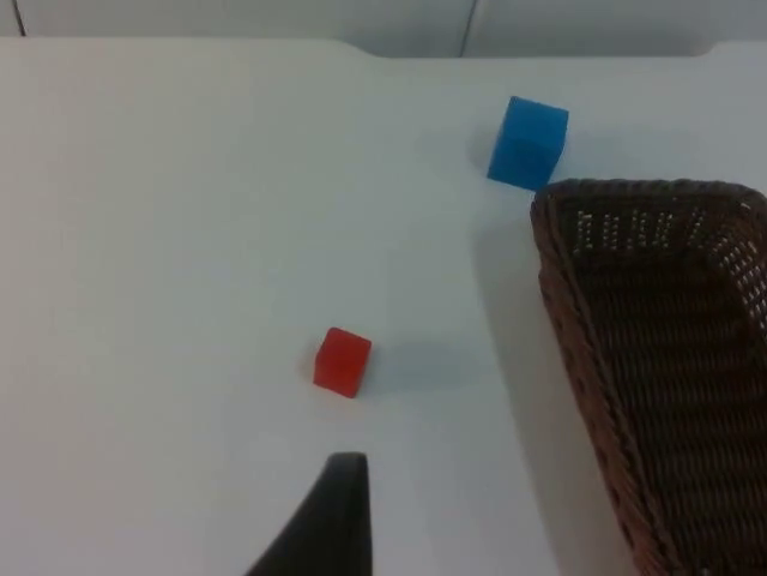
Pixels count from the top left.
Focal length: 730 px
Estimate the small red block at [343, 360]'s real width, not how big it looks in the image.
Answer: approximately 3.2 cm
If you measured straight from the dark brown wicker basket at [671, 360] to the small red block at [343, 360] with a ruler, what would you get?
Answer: approximately 23.1 cm
